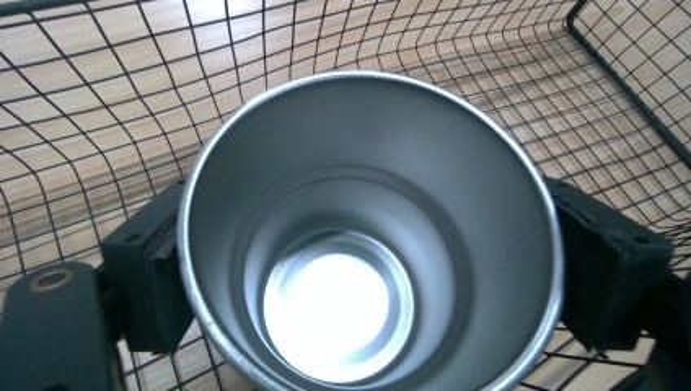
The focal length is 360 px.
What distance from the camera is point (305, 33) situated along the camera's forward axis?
0.686 ft

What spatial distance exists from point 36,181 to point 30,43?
3.34 inches

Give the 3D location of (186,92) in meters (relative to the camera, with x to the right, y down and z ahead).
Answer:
(-0.081, -0.053, 0.180)

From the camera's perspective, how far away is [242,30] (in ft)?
0.665

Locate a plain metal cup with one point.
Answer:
(370, 237)

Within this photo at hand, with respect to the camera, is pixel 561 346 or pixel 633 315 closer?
pixel 633 315

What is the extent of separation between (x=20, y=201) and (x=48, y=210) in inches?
0.50

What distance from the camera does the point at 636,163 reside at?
0.665ft

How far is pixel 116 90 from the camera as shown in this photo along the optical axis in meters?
0.175

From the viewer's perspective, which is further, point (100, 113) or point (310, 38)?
point (310, 38)

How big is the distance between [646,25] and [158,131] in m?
0.334

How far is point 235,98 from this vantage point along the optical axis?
0.599 ft

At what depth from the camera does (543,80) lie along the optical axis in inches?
8.65

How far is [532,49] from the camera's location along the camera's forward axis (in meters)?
0.230

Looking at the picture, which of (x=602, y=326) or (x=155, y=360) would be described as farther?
(x=155, y=360)

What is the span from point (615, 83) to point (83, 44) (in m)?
0.317

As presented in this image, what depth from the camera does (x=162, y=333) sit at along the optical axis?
0.071m

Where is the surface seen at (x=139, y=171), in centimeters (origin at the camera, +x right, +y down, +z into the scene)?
(-9.3, -1.1, 15.9)
